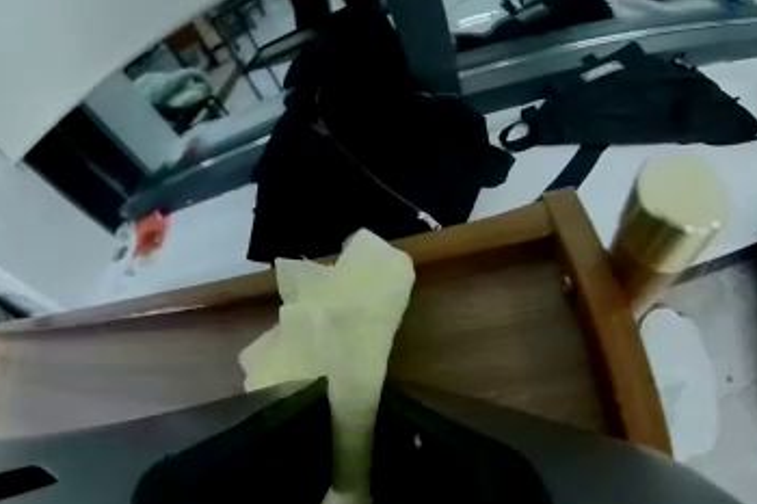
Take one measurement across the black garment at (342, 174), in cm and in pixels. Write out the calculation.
True size ~ 39.4 cm
Edges: (256, 259), (426, 93)
Size in pixels = sqrt((426 - 256)**2 + (259 - 93)**2) = 238 px
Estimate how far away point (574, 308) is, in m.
0.091
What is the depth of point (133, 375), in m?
0.154
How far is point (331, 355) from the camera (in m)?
0.107
